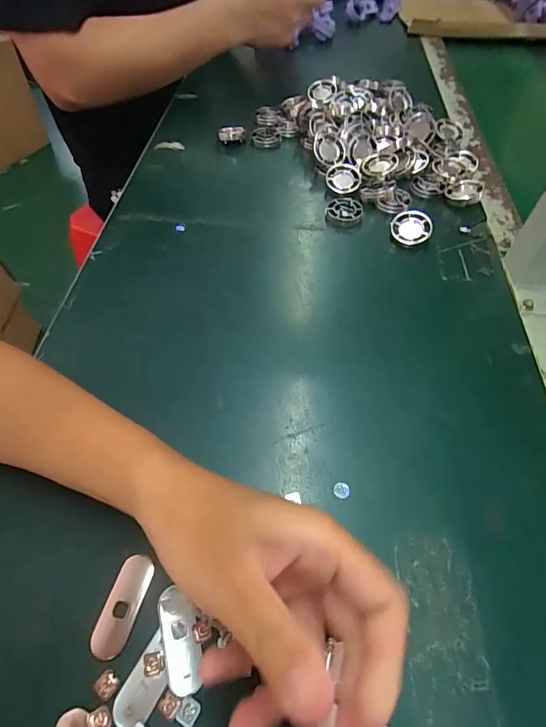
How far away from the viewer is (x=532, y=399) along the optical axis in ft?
1.007

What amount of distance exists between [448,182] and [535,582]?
405 mm

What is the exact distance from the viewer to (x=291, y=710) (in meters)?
0.118

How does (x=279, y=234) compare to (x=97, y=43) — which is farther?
(x=97, y=43)

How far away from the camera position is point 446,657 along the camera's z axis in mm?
214

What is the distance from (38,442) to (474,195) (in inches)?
18.36

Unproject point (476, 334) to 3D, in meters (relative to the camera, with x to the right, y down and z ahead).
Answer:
(0.170, -0.025, 0.341)

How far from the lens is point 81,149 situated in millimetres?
667

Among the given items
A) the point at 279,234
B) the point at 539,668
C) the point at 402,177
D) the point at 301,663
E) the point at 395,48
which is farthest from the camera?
the point at 395,48

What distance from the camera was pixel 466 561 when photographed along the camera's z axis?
240mm

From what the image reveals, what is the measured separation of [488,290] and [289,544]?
0.318 meters

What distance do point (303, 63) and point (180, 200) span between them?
56.6 cm

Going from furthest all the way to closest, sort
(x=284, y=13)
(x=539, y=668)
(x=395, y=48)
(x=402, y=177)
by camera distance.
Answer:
1. (x=395, y=48)
2. (x=284, y=13)
3. (x=402, y=177)
4. (x=539, y=668)

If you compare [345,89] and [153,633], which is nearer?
[153,633]

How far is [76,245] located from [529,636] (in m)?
0.983

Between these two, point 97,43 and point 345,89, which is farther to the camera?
point 345,89

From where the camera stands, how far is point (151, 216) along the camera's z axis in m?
0.430

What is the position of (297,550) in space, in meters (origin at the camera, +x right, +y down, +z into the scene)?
(0.010, 0.076, 0.164)

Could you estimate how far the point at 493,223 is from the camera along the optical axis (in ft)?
1.447

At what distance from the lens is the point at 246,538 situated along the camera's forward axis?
0.164 m

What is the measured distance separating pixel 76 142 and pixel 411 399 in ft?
2.216

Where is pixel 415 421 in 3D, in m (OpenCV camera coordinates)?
(0.101, 0.041, 0.288)

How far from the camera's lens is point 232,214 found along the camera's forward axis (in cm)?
42.8
